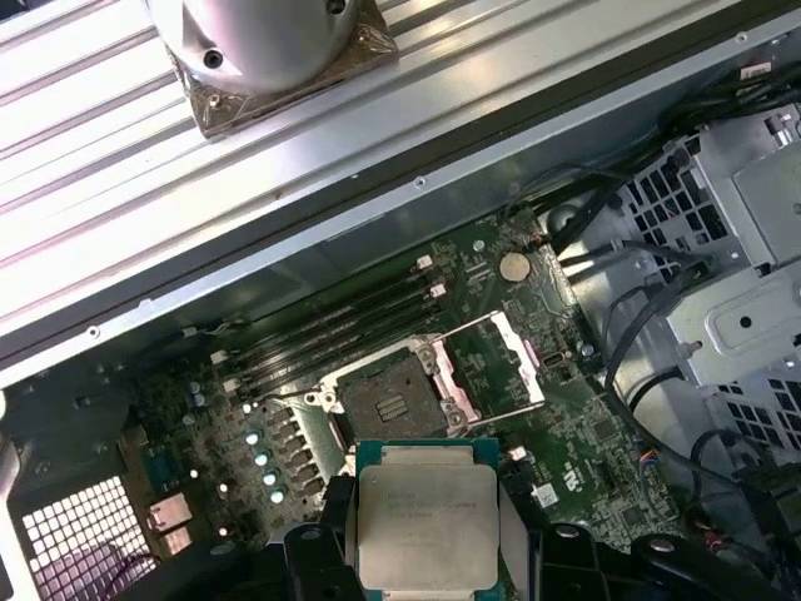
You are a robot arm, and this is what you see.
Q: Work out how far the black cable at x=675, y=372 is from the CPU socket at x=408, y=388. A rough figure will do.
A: 0.18 meters
